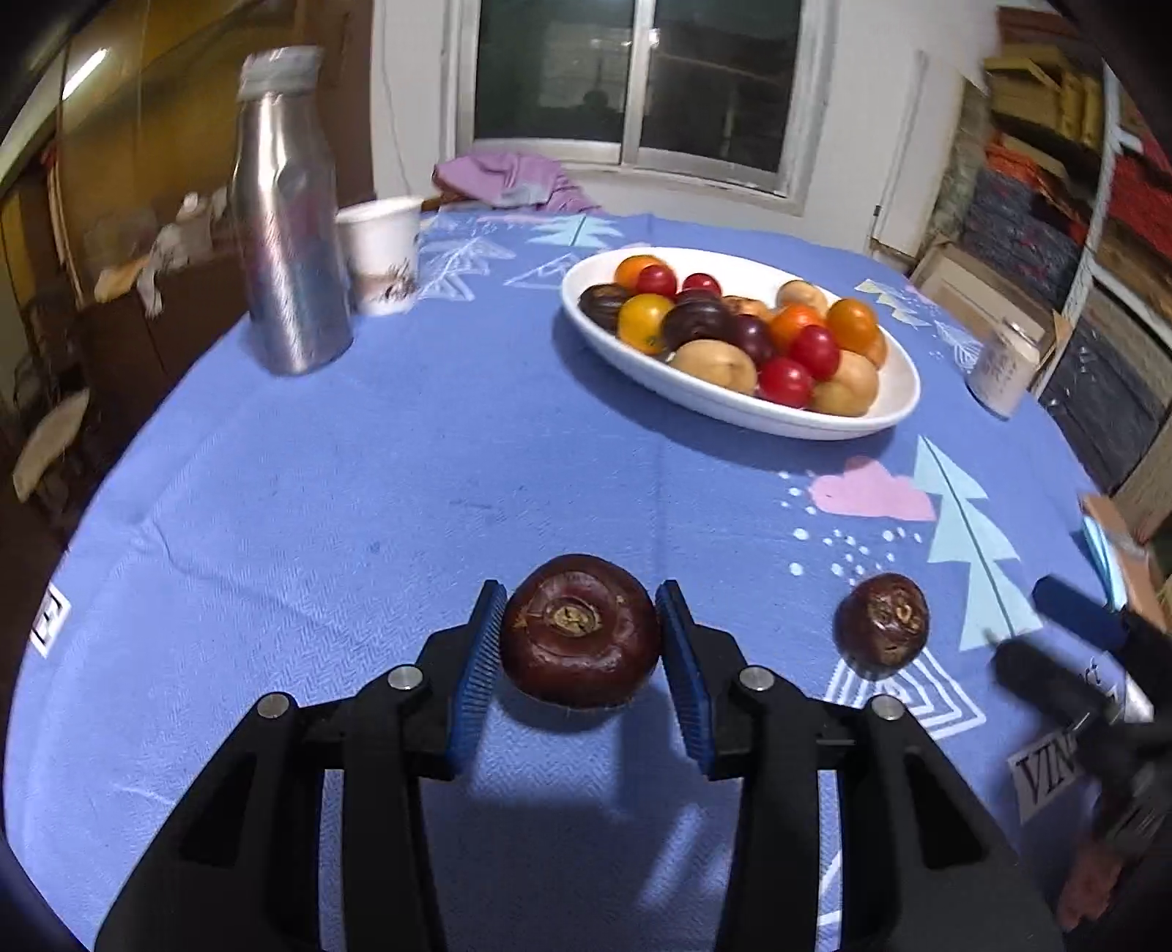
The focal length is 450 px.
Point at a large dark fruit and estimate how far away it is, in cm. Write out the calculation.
Location: (579, 629)
Edge pixels: (505, 611), (659, 653)
Apparent size = sqrt((659 - 505)^2 + (653 - 611)^2) = 160 px
Physical size ≈ 4.0 cm
Distance = focal length * physical size / apparent size = 450 * 4.0 / 160 = 11.2 cm
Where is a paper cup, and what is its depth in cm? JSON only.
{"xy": [380, 233], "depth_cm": 25.9}
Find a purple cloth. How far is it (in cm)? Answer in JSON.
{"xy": [506, 180], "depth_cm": 91.6}
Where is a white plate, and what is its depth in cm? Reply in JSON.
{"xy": [746, 279], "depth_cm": 35.5}
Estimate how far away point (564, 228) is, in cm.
46.8
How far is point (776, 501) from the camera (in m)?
0.20
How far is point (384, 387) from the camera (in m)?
0.24
